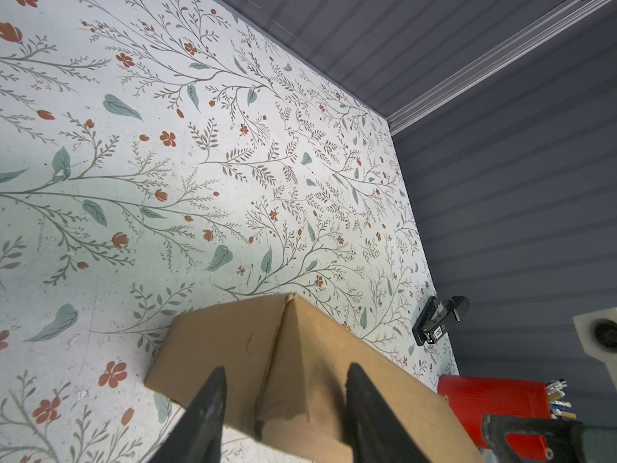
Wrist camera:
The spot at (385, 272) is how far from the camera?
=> 0.497 m from the camera.
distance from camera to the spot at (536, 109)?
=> About 0.607 m from the camera.
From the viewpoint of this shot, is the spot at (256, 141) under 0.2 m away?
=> No.
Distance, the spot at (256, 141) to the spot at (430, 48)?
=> It comes to 0.498 m.
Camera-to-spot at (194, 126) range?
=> Around 0.276 m.
